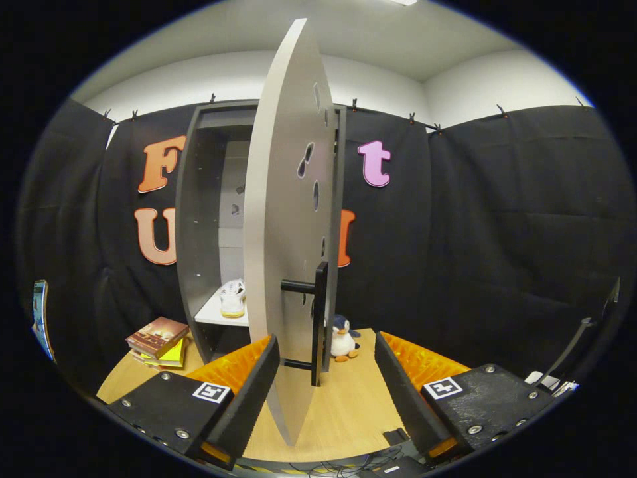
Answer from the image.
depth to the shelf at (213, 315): 484 millimeters
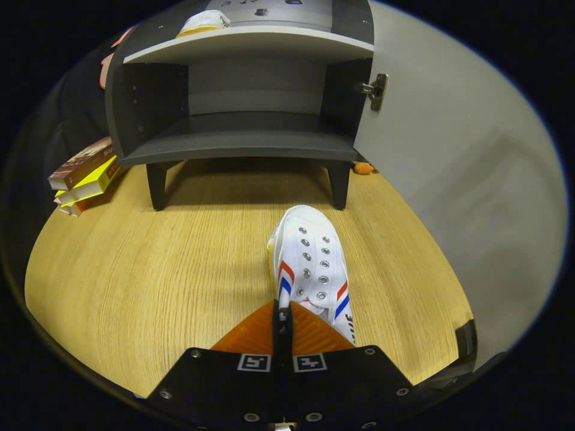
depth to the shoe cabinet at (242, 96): 386 millimeters
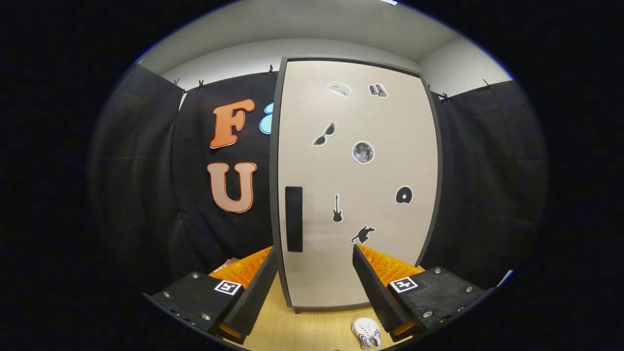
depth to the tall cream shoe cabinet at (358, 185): 269 millimeters
